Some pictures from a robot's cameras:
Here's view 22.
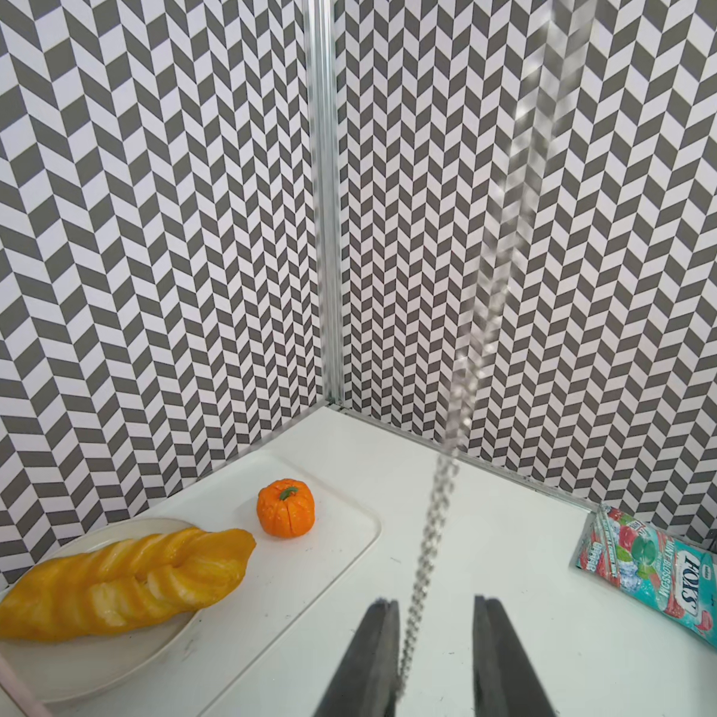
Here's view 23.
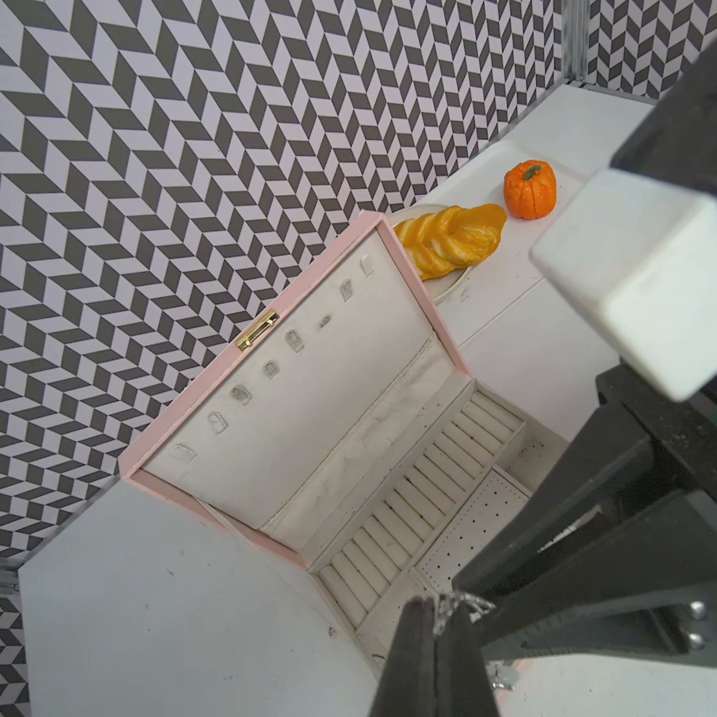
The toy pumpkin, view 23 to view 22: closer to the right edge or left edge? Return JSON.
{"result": "left edge"}
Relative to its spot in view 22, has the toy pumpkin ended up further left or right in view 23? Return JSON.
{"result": "right"}
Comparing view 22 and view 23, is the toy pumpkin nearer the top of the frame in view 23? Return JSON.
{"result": "yes"}
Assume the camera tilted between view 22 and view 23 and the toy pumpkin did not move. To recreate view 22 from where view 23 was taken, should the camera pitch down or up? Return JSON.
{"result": "up"}
